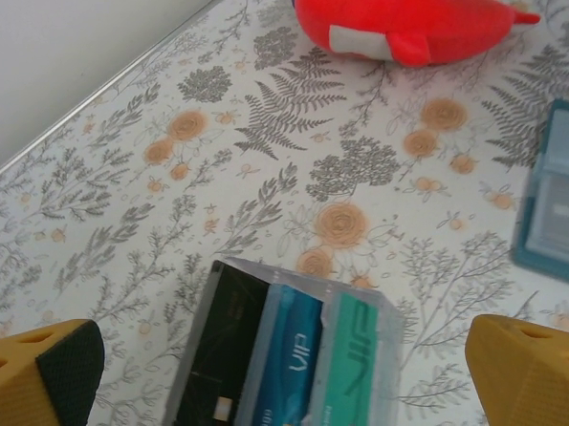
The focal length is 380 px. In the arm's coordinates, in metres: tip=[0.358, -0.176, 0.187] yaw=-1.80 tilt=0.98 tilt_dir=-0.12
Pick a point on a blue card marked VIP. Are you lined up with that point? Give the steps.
Blue card marked VIP: pixel (282, 402)
Going straight down, the gripper lands at: (324, 379)
Offset right in the picture ≈ -0.023 m
Offset up in the picture ≈ -0.012 m
Picture right, in the arm's axes = (cos(yaw), sin(yaw)) = (cos(-1.80), sin(-1.80)) = (-0.227, -0.974)
Picture up, in the arm's axes = (-sin(yaw), cos(yaw)) = (0.974, -0.227)
Move = offset right × picture right + offset up × picture up = -0.023 × (-0.227, -0.974) + (-0.012) × (0.974, -0.227) = (-0.006, 0.025) m
Target = tip + move = (0.358, -0.176) + (-0.006, 0.025) = (0.352, -0.151) m
Distance to move = √((-0.006)² + 0.025²) = 0.026 m
Lined up (within 0.02 m)? 0.026 ≥ 0.02, so no
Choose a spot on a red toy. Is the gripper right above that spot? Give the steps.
Red toy: pixel (395, 14)
Going straight down, the gripper lands at: (324, 379)
Offset right in the picture ≈ 0.086 m
Offset up in the picture ≈ 0.288 m
Picture right, in the arm's axes = (cos(yaw), sin(yaw)) = (cos(-1.80), sin(-1.80)) = (-0.227, -0.974)
Picture up, in the arm's axes = (-sin(yaw), cos(yaw)) = (0.974, -0.227)
Move = offset right × picture right + offset up × picture up = 0.086 × (-0.227, -0.974) + 0.288 × (0.974, -0.227) = (0.261, -0.149) m
Target = tip + move = (0.358, -0.176) + (0.261, -0.149) = (0.619, -0.325) m
Distance to move = √(0.261² + (-0.149)²) = 0.301 m
Lined up (within 0.02 m)? 0.301 ≥ 0.02, so no
